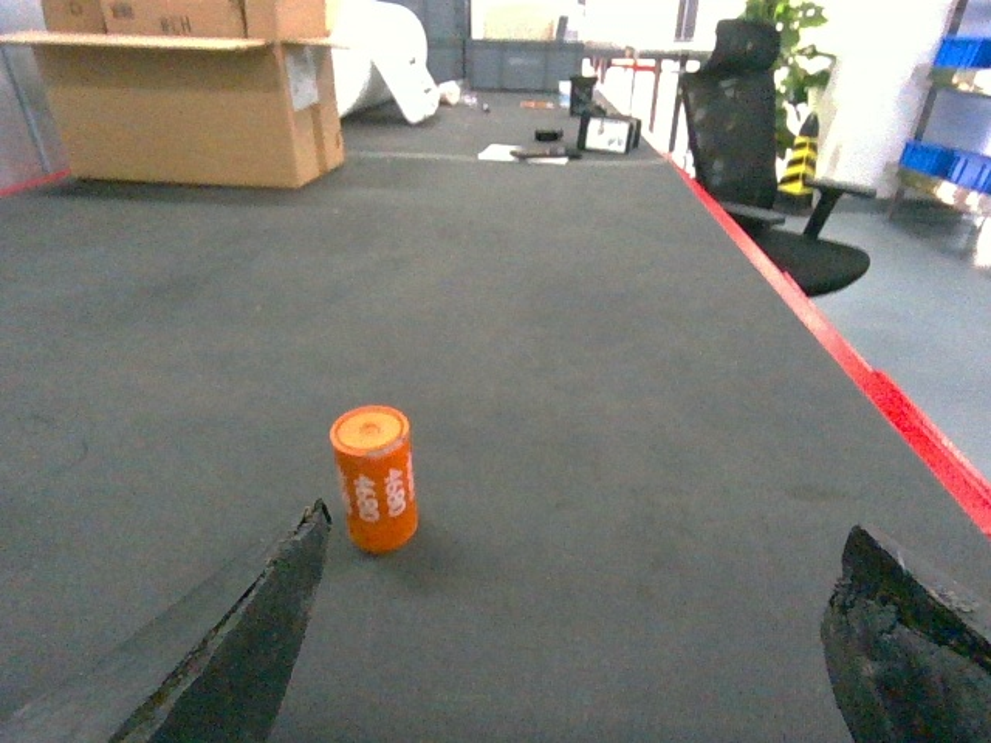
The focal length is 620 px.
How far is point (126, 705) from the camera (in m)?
0.061
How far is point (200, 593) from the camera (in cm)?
7.9
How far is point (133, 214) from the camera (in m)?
1.016
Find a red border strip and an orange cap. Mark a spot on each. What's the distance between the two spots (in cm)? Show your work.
Red border strip: at (867, 387), depth ≈ 58.4 cm
Orange cap: at (375, 477), depth ≈ 35.3 cm
Gap in the image plane ≈ 41.8 cm
Depth gap = 58.4 - 35.3 = 23.1 cm
Total distance = √(gap in the image plane² + depth gap²) = √(41.8² + 23.1²) = 47.8 cm
